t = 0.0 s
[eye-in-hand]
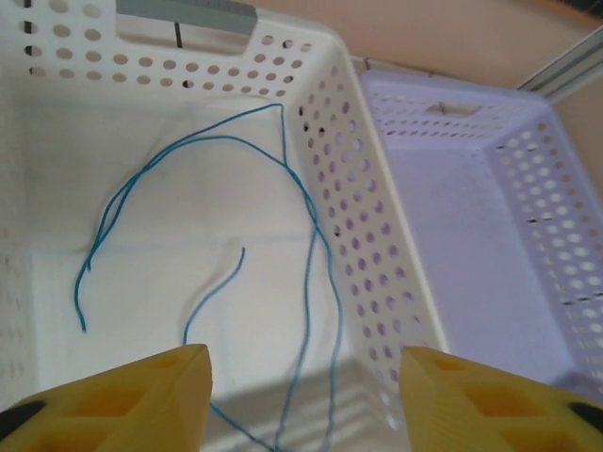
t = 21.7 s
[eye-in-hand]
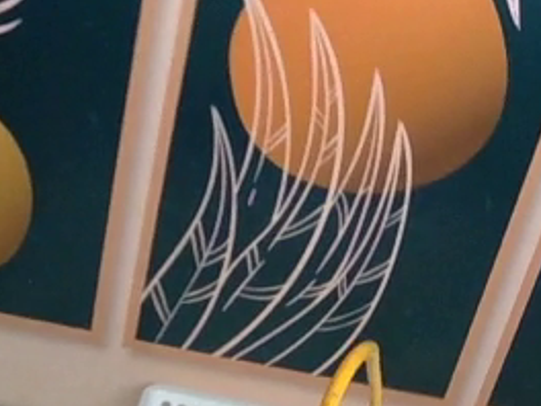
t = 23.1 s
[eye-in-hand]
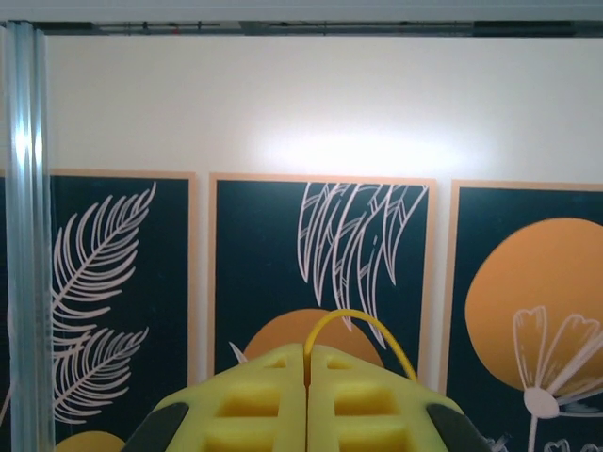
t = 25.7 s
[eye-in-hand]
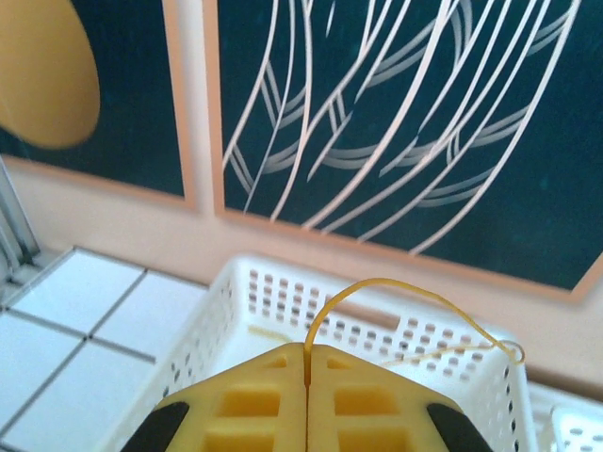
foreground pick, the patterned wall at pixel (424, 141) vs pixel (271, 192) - The patterned wall at pixel (424, 141)
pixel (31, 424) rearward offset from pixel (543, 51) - 7.6cm
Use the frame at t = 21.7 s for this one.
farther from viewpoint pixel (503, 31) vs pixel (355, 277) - Pixel (355, 277)
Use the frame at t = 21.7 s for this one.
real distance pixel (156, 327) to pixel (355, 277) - 19.3cm
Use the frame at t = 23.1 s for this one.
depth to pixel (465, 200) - 52.7cm
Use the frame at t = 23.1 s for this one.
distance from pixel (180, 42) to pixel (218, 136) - 14.5cm
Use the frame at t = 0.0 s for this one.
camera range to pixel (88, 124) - 23.9cm
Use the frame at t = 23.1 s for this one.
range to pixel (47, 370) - 57.8cm
